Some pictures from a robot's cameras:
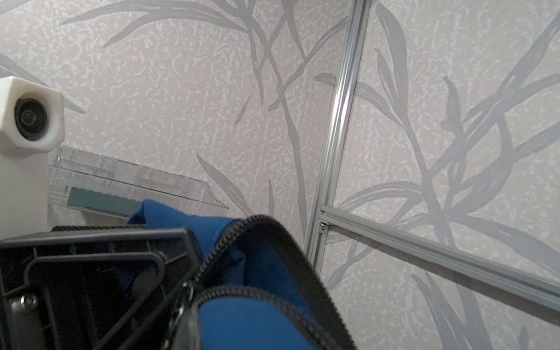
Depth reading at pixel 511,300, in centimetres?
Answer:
about 58.8 cm
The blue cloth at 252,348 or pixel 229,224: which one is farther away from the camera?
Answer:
pixel 229,224
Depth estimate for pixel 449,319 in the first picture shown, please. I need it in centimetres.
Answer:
about 64.3 cm
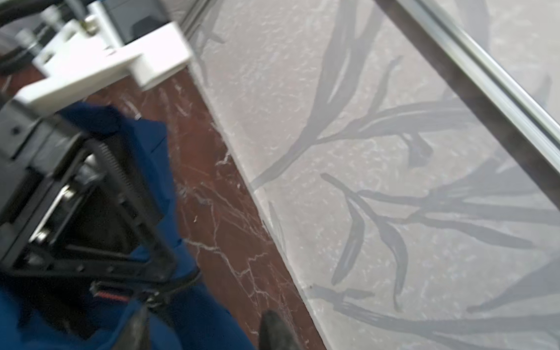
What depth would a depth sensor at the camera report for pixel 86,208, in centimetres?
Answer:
about 16.3 cm
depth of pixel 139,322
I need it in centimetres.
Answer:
about 8.4 cm
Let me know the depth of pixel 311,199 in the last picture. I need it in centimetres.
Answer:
about 63.5 cm
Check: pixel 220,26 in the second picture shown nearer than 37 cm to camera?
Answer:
no
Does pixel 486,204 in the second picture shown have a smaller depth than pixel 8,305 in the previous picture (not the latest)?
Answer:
no
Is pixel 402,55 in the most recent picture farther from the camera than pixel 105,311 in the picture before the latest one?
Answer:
yes
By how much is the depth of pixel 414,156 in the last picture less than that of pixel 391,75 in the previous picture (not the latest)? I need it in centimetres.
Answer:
24.1 cm
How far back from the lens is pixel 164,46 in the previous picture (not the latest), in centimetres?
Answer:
about 61.1 cm
